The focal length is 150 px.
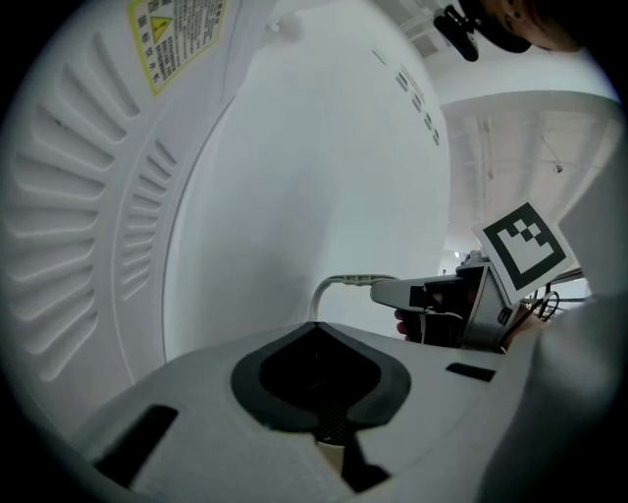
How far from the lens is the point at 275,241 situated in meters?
0.218

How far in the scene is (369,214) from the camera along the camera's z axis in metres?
0.324

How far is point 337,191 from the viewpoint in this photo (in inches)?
10.50

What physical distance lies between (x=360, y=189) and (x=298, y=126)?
175mm

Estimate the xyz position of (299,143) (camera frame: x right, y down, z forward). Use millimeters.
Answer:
(-22, -176, 214)

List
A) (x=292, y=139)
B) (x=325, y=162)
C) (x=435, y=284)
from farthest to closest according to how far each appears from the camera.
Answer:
1. (x=325, y=162)
2. (x=292, y=139)
3. (x=435, y=284)

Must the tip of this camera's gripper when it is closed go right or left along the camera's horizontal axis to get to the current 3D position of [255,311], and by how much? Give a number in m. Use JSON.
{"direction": "left", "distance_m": 0.098}

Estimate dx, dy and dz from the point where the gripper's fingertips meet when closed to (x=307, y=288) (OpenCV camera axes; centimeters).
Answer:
(-1.8, 1.5, 15.1)

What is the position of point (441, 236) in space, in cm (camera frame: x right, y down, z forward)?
(75.2, -8.3, 71.2)

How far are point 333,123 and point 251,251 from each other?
0.287 meters

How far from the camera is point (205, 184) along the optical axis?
0.156 metres

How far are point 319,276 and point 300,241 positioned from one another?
0.077m

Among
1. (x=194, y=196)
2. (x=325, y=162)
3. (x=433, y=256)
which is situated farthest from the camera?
(x=433, y=256)

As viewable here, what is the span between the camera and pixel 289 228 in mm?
228

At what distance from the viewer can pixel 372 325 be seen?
41.0 cm

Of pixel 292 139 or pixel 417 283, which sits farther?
pixel 292 139

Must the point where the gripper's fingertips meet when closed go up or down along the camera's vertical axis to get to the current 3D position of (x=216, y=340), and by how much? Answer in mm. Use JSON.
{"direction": "down", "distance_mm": 84}

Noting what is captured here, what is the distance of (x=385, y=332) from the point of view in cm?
47.4

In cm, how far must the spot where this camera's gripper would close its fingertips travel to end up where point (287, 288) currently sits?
13.9

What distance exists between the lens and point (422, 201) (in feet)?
1.633

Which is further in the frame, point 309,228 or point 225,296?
point 309,228

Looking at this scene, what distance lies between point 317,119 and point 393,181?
27.0 cm

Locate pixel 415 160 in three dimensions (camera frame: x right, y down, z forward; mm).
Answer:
(386, -338, 443)

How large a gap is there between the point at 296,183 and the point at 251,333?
0.831 ft

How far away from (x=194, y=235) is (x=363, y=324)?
433 millimetres

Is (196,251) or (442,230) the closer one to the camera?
(196,251)

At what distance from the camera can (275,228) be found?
21.6cm
